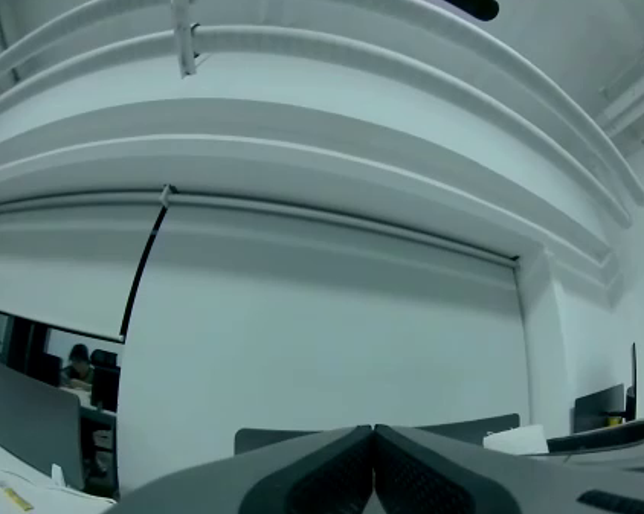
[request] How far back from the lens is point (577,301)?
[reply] 80.2 centimeters
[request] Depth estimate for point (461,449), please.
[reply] 5.6 centimeters
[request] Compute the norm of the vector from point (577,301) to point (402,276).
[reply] 109.3 centimeters
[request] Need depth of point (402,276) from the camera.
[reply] 92.2 centimeters
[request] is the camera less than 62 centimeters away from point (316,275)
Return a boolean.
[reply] false
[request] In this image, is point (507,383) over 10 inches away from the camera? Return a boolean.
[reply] true
